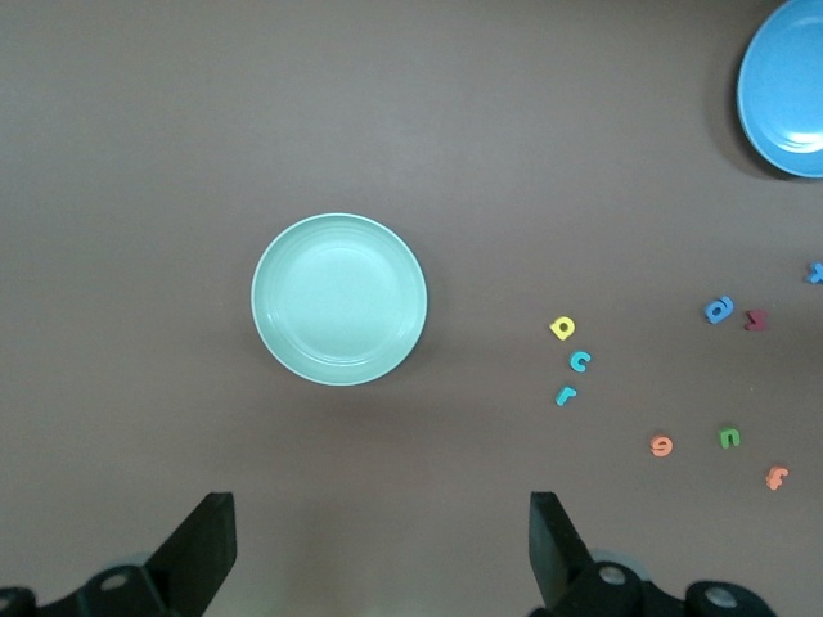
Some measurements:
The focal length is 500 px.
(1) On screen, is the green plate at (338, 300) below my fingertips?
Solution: No
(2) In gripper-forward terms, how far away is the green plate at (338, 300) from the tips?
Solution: 425 millimeters
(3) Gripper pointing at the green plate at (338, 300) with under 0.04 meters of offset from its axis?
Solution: No
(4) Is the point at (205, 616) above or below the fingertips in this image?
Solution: Below
